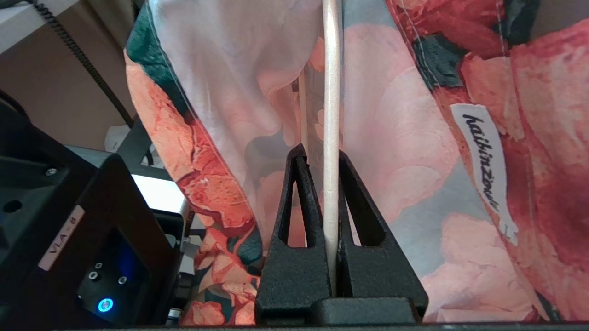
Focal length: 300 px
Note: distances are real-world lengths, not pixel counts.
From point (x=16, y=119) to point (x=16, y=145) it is 16 millimetres.
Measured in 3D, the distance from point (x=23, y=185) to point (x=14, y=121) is 38 millimetres.
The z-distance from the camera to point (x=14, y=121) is 170 millimetres.
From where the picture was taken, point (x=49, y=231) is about 174 millimetres away.
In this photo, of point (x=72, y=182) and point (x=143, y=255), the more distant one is point (x=143, y=255).
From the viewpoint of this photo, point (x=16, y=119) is 171 millimetres away.
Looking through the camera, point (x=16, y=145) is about 175 millimetres away.
